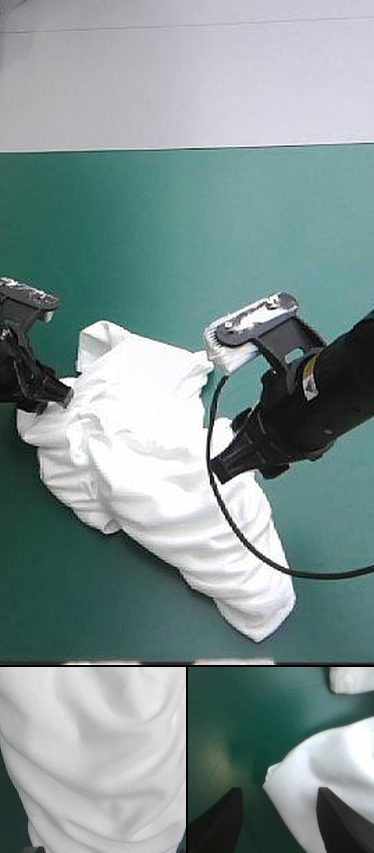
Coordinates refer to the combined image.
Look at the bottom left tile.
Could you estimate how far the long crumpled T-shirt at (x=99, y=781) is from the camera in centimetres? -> 24.7
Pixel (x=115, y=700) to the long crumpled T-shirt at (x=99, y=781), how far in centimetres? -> 5.0
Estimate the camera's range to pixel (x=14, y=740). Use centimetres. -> 26.1
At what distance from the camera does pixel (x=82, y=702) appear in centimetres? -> 25.1
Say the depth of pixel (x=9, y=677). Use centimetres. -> 25.8
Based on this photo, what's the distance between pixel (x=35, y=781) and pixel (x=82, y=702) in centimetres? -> 5.9
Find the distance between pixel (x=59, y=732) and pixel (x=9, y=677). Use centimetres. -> 4.7
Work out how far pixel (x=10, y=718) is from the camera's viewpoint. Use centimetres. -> 26.2
